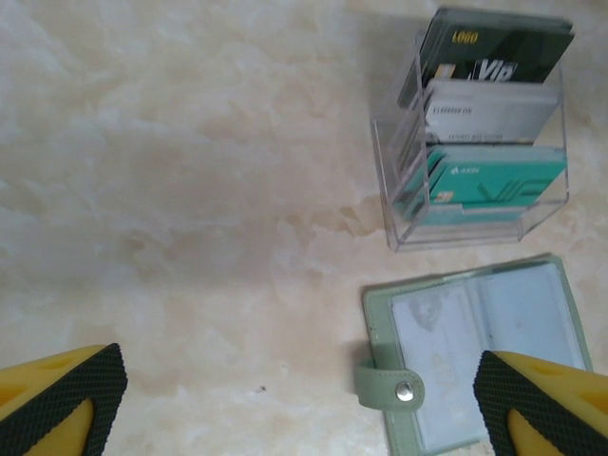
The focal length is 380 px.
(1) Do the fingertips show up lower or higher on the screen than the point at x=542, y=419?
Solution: In the picture, the fingertips appear higher than the point at x=542, y=419.
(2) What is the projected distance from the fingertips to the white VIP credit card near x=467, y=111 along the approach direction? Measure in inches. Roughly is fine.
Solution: Still 6 inches.
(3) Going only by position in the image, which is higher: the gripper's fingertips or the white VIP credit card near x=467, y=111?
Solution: The white VIP credit card near x=467, y=111 is higher in the image.
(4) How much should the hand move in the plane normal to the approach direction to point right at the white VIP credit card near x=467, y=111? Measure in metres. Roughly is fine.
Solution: It's 0.10 metres to the right and 0.04 metres up in the gripper's frame.
